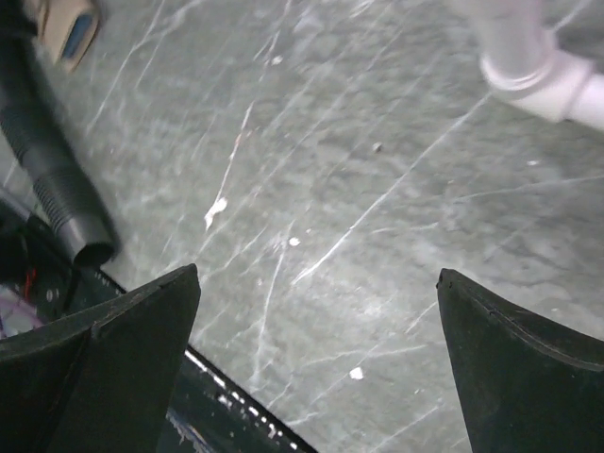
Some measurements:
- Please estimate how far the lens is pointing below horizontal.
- about 59°
